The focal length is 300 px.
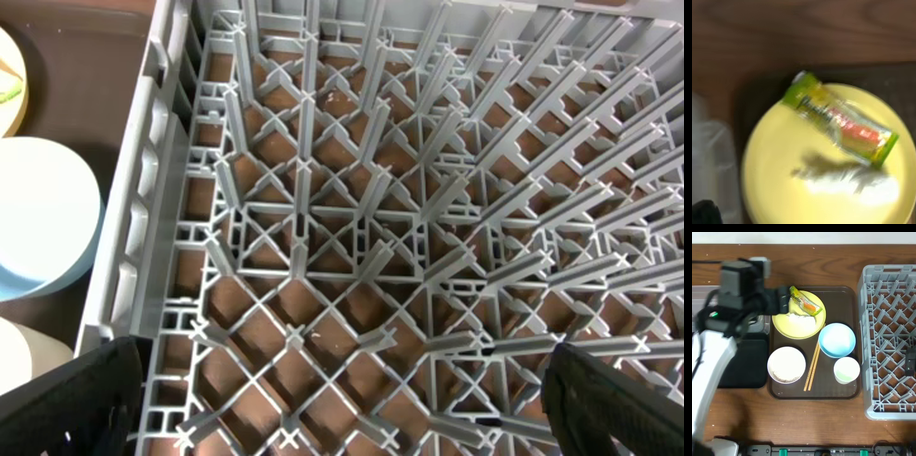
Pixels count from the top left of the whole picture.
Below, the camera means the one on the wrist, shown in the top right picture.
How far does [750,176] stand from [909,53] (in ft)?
0.84

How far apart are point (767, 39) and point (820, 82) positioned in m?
0.08

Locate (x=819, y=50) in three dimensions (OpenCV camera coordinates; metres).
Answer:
(0.020, -0.077, 0.376)

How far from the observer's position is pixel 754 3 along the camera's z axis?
384 millimetres

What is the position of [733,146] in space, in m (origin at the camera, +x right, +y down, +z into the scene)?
(-0.070, 0.035, 0.322)

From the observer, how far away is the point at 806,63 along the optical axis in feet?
1.21

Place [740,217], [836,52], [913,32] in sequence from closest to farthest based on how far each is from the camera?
[740,217], [836,52], [913,32]

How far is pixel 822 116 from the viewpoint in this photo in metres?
0.33

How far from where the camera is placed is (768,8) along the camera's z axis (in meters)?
0.39

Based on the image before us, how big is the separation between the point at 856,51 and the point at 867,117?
0.10 metres

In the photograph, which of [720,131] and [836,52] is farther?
[836,52]

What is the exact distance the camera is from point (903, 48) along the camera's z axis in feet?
1.29

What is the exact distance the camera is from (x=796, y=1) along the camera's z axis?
394 mm

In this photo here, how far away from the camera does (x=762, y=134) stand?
1.051ft

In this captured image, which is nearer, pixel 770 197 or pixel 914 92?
pixel 770 197

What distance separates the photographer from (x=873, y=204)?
0.32 metres

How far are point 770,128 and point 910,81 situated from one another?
0.19 m
